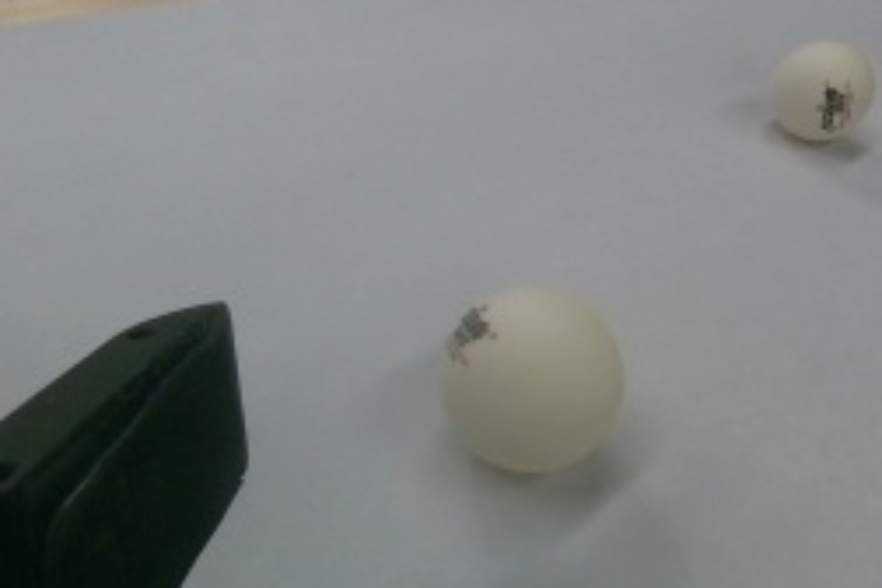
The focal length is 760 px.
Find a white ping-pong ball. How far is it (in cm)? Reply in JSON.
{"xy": [537, 379], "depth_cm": 15.0}
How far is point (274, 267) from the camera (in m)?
0.22
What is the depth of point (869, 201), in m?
0.28
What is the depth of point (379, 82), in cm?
32.1
